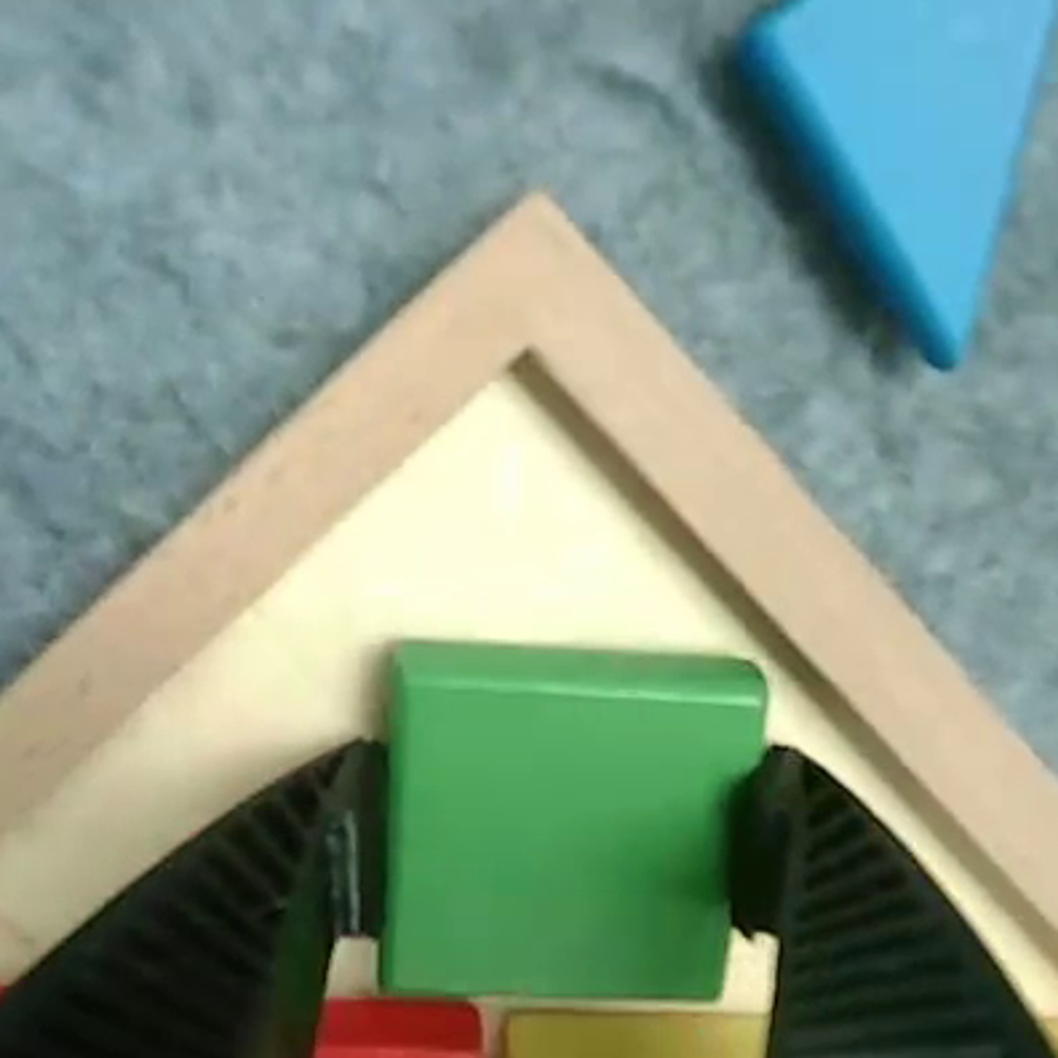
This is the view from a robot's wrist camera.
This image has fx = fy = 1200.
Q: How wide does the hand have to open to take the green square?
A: 3.3 cm
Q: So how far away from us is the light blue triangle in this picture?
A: 9.9 cm
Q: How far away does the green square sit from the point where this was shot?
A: 11.1 cm
